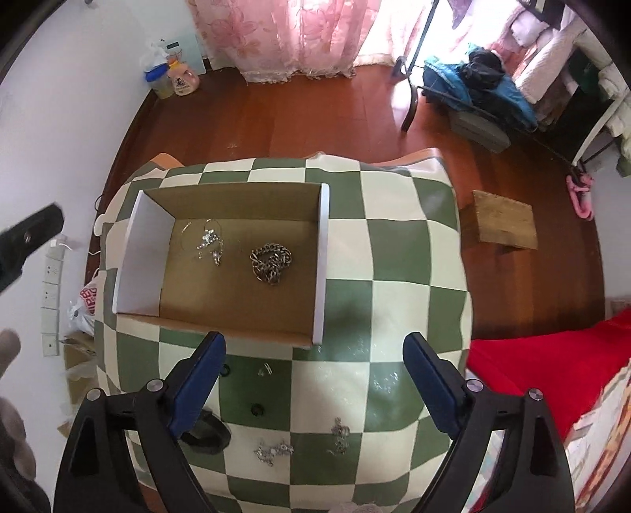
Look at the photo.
Q: Along the viewing direction, how far away is the point at (350, 386)? I need it in cm. Tell me briefly.
A: About 21.5 centimeters from the camera.
Q: Along the viewing direction, how far away is the point at (293, 276)? I need it in cm. Tell me briefly.
A: About 23.3 centimeters from the camera.
Q: Along the viewing direction, how far away is the point at (224, 109)? I need it in cm. Tell me briefly.
A: About 84.9 centimeters from the camera.
Q: Along the viewing direction, how far away is the point at (358, 323)? I need it in cm. Tell me briefly.
A: About 22.6 centimeters from the camera.
